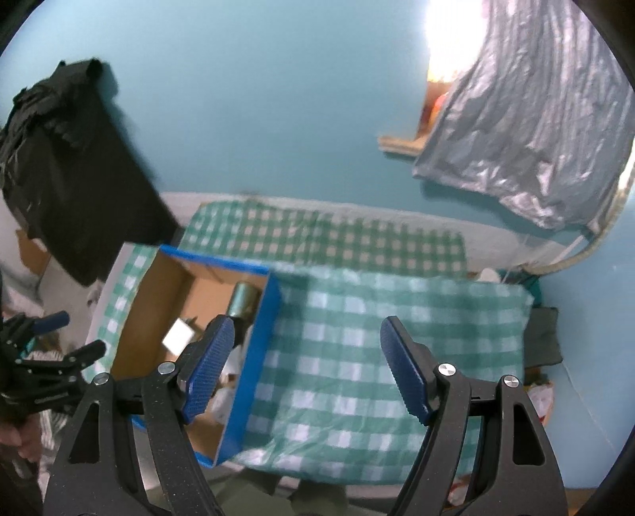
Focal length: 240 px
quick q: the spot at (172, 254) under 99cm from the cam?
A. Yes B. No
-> A
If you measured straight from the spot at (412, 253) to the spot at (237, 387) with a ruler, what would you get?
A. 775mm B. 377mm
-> A
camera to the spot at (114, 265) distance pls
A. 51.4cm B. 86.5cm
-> A
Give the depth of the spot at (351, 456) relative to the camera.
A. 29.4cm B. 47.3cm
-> A
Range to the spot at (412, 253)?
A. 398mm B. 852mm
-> B
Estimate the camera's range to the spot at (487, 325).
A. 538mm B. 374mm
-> B
